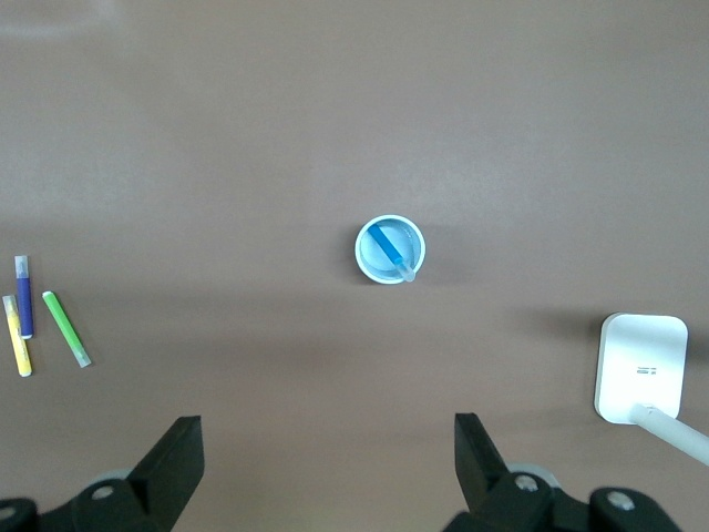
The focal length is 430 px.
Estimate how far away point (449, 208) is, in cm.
64.3
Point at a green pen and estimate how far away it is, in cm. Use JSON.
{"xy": [55, 307], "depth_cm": 66.9}
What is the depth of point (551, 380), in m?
0.66
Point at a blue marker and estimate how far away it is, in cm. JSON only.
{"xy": [407, 268], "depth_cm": 57.3}
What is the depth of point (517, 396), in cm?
66.4
